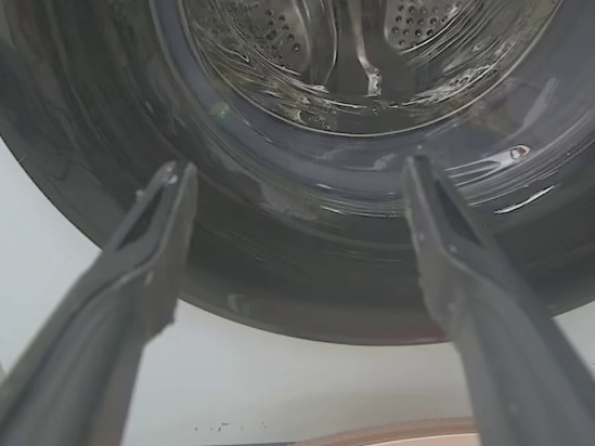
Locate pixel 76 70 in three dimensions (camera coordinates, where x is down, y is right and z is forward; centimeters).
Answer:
(-8.3, -12.1, 28.5)

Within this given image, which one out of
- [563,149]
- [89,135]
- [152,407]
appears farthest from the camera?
[152,407]

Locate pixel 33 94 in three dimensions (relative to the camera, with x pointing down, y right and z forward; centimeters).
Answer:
(-6.9, -14.4, 28.4)

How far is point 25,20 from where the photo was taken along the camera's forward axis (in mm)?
262

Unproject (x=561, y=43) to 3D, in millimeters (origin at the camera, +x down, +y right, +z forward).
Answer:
(-123, 183, 350)

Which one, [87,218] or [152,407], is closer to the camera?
[87,218]

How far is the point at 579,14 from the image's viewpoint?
33.5 cm

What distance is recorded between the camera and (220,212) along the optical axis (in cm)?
34.9

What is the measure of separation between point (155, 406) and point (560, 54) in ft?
1.487

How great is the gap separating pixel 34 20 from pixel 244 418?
1.335 feet

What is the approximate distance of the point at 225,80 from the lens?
34.3cm

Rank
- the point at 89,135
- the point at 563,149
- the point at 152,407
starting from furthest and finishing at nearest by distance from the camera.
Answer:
the point at 152,407, the point at 563,149, the point at 89,135

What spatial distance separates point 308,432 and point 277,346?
0.130 meters

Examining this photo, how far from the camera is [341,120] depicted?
395 mm

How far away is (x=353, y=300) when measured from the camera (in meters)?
0.390

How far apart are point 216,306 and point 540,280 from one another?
224 mm

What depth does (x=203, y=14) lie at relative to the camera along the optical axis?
0.313m

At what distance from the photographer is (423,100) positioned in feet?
1.293

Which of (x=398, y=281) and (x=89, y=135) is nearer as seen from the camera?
(x=89, y=135)

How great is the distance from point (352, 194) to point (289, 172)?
49mm

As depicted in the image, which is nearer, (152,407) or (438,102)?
(438,102)

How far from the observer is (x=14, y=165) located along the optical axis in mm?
348

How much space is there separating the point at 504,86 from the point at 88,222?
302 mm
